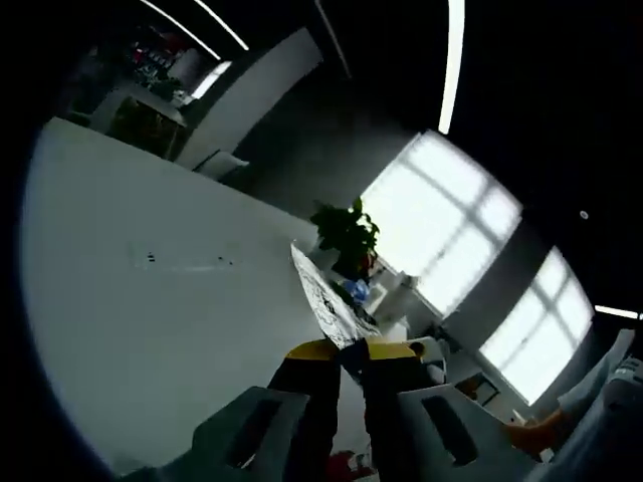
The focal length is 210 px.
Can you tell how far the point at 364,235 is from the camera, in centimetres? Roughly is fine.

Approximately 103 centimetres.

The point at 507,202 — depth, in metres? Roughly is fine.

Roughly 2.05 metres.

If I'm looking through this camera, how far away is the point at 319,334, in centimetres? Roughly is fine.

Somewhere near 52 centimetres.

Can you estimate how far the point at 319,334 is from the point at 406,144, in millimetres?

I get 2502 millimetres.

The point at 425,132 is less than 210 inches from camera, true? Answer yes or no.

yes

